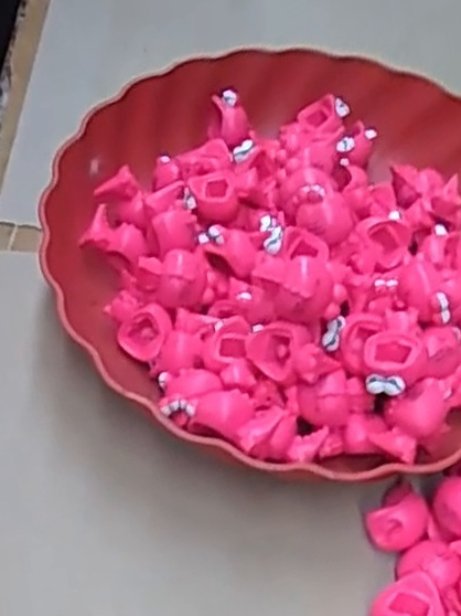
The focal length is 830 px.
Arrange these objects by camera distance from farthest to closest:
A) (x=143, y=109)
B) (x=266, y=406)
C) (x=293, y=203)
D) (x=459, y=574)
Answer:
(x=143, y=109)
(x=293, y=203)
(x=266, y=406)
(x=459, y=574)

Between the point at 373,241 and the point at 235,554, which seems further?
the point at 373,241

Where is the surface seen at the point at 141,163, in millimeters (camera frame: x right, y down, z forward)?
(-49, -79, 462)

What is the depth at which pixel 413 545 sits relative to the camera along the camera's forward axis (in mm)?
325

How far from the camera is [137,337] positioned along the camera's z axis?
1.234ft

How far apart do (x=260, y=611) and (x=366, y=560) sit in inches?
1.91

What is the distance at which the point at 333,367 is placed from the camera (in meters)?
0.34

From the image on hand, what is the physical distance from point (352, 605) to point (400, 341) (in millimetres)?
106

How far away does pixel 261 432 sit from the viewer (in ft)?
1.03

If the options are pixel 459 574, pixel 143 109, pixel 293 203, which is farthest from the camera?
pixel 143 109

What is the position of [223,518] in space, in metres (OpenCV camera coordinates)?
(-0.003, 0.088, 0.343)

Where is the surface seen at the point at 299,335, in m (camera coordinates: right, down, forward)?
(0.028, 0.011, 0.338)

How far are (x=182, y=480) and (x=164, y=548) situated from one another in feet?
0.10

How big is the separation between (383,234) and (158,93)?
0.469 ft

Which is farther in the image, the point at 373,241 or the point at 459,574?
the point at 373,241

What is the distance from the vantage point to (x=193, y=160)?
411 millimetres

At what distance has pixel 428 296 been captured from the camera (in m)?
0.35

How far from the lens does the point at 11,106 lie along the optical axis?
1.589ft

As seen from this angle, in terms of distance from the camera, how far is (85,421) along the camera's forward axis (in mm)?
359

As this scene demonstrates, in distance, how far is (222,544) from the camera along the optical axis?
13.26 inches

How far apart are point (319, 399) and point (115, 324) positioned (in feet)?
0.33

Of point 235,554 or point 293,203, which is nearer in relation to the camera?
point 235,554

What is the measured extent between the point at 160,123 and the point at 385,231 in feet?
0.47
